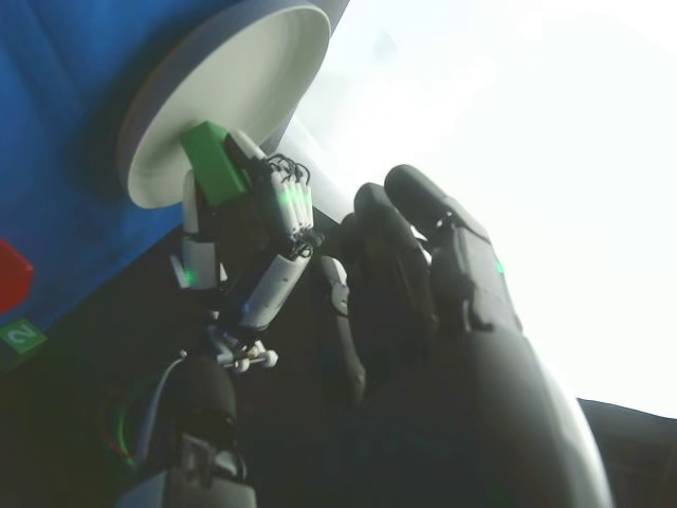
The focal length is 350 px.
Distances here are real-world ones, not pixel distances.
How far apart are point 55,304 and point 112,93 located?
0.280m

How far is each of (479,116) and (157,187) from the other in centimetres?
37.4

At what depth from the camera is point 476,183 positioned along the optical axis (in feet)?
1.660

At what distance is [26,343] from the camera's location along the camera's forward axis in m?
0.307

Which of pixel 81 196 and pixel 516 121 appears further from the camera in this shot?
pixel 516 121

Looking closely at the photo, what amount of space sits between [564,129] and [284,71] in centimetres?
32.2

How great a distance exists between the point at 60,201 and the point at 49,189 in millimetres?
20

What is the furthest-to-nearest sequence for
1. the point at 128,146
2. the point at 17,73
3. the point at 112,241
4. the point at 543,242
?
the point at 543,242 → the point at 112,241 → the point at 128,146 → the point at 17,73

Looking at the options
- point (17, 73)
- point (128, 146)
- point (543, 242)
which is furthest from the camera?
point (543, 242)

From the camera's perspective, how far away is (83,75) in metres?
0.153

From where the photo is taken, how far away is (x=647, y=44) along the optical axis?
0.319 m

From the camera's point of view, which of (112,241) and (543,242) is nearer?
(112,241)

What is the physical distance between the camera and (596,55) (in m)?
0.345

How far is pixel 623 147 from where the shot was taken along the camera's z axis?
39.1 centimetres

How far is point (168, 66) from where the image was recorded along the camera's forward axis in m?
0.173

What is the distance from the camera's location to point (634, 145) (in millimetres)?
383

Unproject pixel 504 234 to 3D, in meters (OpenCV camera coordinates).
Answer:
(0.222, -0.056, 0.545)

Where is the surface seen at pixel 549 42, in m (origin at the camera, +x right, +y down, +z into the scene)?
(0.193, -0.235, 0.355)

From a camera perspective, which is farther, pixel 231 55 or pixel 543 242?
pixel 543 242

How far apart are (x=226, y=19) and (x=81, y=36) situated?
6.8 centimetres

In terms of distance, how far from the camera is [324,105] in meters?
0.520

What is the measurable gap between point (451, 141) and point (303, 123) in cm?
24.2

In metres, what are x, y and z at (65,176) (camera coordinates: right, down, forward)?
(-0.174, -0.055, 0.200)
